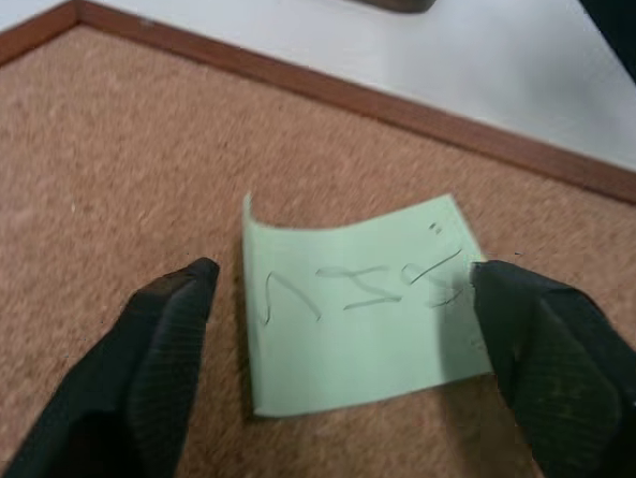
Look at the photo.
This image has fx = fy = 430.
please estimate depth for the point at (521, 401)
8.4 cm
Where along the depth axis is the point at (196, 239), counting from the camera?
11.5 cm
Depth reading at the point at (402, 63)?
21.2 cm
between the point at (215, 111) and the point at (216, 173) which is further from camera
the point at (215, 111)
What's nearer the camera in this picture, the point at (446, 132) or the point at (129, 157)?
the point at (129, 157)
